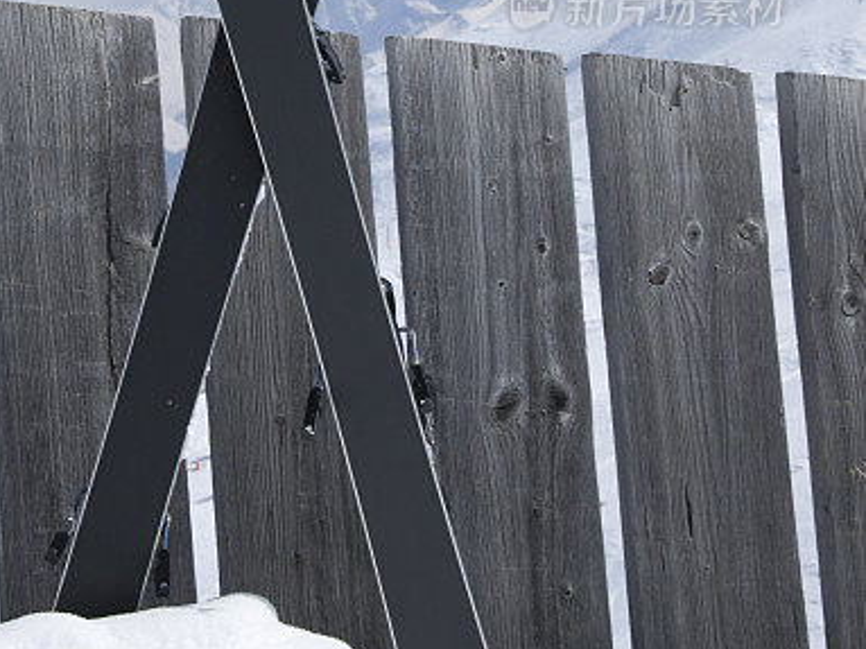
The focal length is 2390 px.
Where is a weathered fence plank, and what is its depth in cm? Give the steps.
Position in the image: (267, 412)
Edge pixels: (209, 19), (313, 629)
Apparent size = √((313 - 209)² + (629 - 19)²) = 619 px
True size ≈ 69.3 cm
Depth = focal length × true size / apparent size = 2390 × 69.3 / 619 = 267.6 cm
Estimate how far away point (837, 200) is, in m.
3.042
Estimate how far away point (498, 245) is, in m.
2.792
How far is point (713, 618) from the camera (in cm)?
286.0
